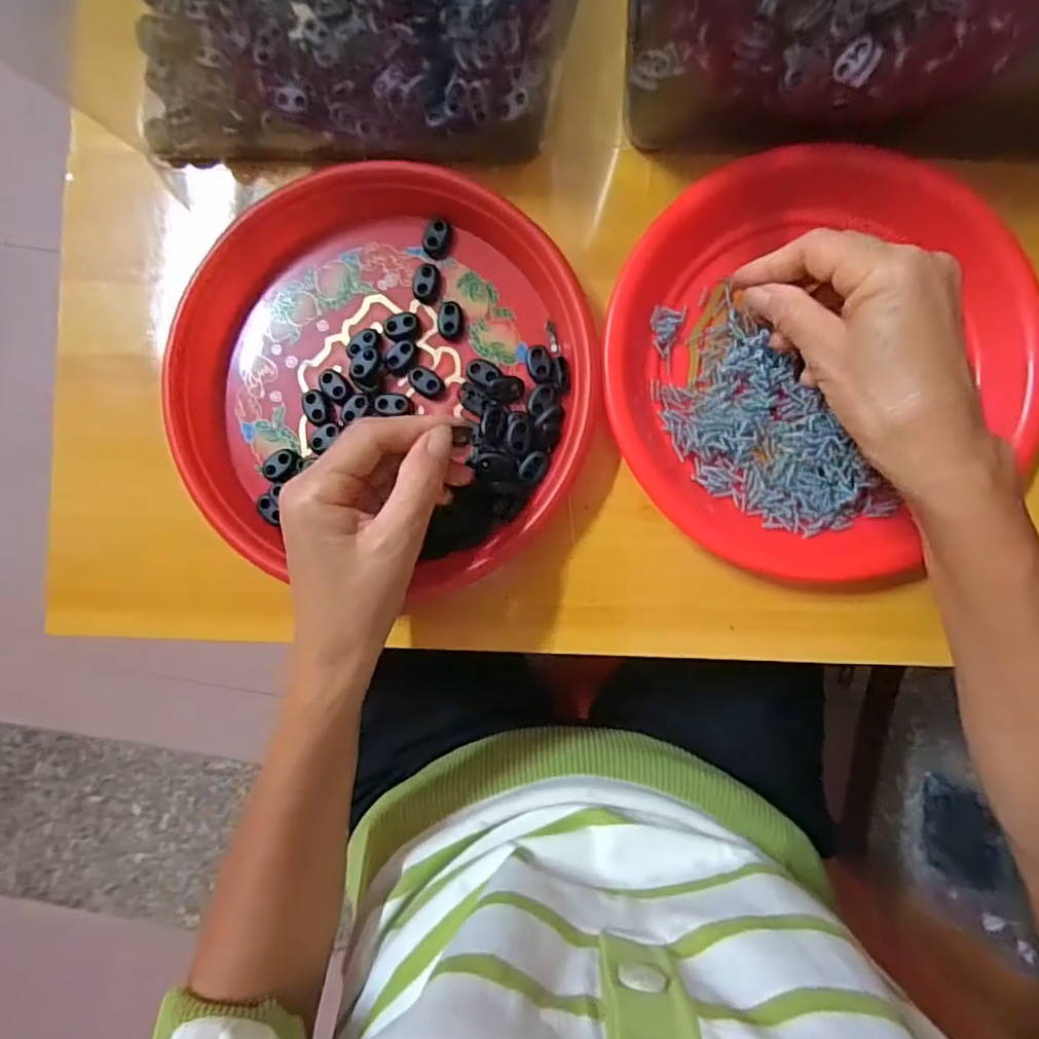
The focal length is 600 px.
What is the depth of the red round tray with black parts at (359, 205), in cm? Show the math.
Edge pixels: (159, 379), (600, 379)
Real span ≈ 25.3 cm
Apparent span = 600 − 159 = 441 px
Depth = focal length × real span ÷ apparent span = 600 × 25.3 ÷ 441 = 34.4 cm
